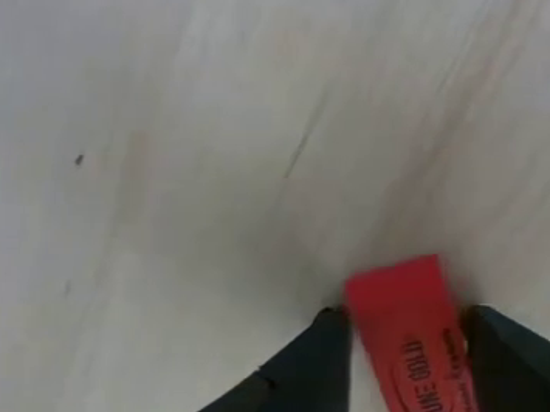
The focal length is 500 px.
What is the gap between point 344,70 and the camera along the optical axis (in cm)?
9.2

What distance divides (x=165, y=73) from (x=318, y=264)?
0.151 ft

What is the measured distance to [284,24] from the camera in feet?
0.299

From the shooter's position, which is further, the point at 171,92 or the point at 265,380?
the point at 171,92

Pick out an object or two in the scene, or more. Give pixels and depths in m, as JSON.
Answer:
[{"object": "flat red eraser", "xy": [415, 363], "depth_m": 0.097}]

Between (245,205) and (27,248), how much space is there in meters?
0.045

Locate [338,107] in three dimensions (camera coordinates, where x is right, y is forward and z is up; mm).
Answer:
(12, 94, 18)

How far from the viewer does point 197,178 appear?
10.0 centimetres

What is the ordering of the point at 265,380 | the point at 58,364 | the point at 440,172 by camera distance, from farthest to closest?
1. the point at 58,364
2. the point at 440,172
3. the point at 265,380

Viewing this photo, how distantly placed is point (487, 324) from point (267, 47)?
6.4 centimetres

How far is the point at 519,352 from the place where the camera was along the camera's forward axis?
0.072 metres

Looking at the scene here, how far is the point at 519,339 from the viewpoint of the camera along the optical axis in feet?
0.253

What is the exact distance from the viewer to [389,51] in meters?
0.090

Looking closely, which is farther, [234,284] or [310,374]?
[234,284]

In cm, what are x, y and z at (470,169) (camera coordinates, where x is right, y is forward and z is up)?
(3.8, 9.4, 0.7)

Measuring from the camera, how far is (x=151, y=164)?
0.101 metres

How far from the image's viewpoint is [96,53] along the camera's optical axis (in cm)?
9.6
